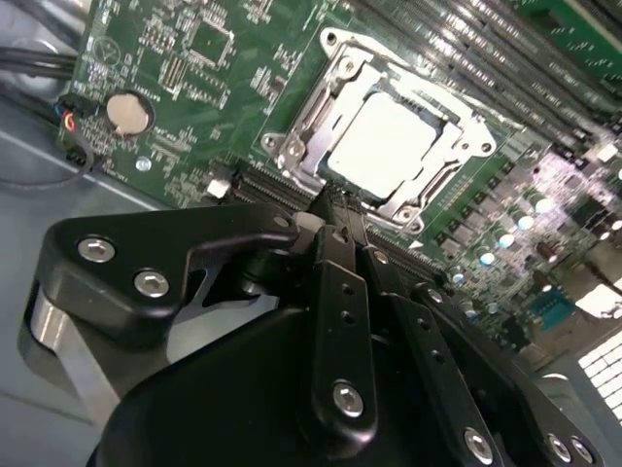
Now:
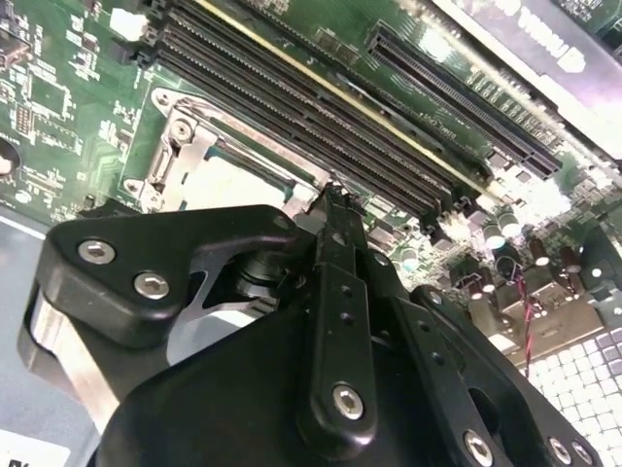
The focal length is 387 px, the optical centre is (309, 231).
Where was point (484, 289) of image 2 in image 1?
[613, 226]
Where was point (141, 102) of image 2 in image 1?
[305, 45]
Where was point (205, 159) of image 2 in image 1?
[364, 99]
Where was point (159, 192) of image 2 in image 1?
[304, 142]
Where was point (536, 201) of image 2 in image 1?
out of view
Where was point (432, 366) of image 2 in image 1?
on the gripper
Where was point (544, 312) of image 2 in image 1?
out of view
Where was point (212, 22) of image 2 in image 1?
out of view
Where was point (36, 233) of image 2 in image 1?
[147, 205]
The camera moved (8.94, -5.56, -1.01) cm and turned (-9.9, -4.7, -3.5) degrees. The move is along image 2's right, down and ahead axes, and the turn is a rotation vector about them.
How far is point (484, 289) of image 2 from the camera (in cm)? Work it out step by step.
In image 1: (613, 226)
Lens distortion: small
Without the rotation = (613, 226) rotated by (9.9, 4.7, 3.5) degrees = (675, 177)
Disparity in x = 675 - 484 = 191 px
Pixels from centre = 675 - 309 = 366 px
Depth = (focal length * move right - pixels from centre * move ahead) / disparity = (387 * 8.94 - 366 * (-1.01)) / 191 = (3459.78 - (-369.66)) / 191 = 3829.44 / 191 = 20.0 cm
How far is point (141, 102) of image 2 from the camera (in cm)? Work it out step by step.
In image 1: (305, 45)
Lens distortion: small
Without the rotation = (305, 45) rotated by (9.9, 4.7, 3.5) degrees = (353, -46)
Disparity in x = 353 - 141 = 212 px
Pixels from centre = 353 - 309 = 44 px
Depth = (focal length * move right - pixels from centre * move ahead) / disparity = (387 * 8.94 - 44 * (-1.01)) / 212 = (3459.78 - (-44.44)) / 212 = 3504.22 / 212 = 16.5 cm
